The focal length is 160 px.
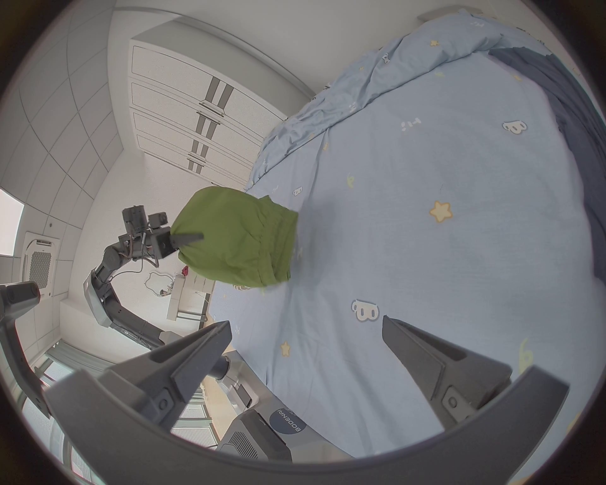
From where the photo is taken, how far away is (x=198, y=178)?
2.077 m

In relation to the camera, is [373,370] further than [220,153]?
No

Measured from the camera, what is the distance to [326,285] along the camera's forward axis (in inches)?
12.99

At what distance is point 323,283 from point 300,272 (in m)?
0.082

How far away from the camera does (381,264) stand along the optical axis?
0.257m

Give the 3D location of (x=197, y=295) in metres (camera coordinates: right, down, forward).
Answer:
(-2.131, 1.058, 2.896)

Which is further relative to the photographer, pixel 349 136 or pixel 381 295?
pixel 349 136

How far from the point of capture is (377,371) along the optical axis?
193 mm

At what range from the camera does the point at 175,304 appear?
2.411 metres

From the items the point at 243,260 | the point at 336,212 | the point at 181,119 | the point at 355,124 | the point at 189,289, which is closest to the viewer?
the point at 243,260

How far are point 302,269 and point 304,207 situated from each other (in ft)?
0.640

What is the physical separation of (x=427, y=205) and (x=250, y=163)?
1832 millimetres

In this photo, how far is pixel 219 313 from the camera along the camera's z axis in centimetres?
79.6

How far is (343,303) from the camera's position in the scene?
0.937 ft

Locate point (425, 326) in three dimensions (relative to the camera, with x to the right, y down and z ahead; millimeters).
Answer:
(166, 112, 171)

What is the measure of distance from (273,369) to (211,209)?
1.355 feet

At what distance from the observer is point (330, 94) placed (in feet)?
1.809

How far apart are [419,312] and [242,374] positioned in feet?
1.728

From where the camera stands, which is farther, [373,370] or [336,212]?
[336,212]

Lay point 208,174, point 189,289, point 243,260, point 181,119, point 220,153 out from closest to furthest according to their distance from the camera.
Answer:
point 243,260 < point 181,119 < point 220,153 < point 208,174 < point 189,289

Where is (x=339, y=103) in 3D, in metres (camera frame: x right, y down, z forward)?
(0.139, -0.523, 0.487)

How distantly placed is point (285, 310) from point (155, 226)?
362 millimetres

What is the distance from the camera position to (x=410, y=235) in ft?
0.764
